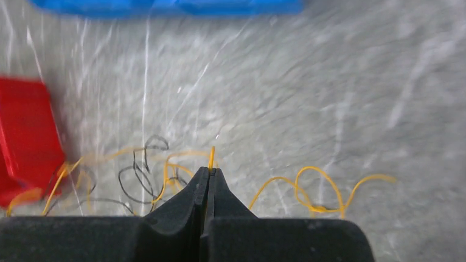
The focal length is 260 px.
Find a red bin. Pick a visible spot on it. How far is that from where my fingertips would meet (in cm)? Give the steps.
Where the fingertips would meet: at (209, 173), depth: about 14.9 cm
Red bin: at (10, 152), depth: about 31.4 cm
Forward = object depth - fingertip depth = 31.4 - 14.9 = 16.5 cm
Right of the fingertips: about -24.7 cm
Down from the fingertips: about -0.4 cm
Distance = sqrt(forward^2 + right^2 + down^2) = sqrt(16.5^2 + (-24.7)^2 + (-0.4)^2) = 29.7 cm
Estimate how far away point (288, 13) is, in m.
0.27
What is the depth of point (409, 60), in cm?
23.7
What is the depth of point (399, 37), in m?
0.24
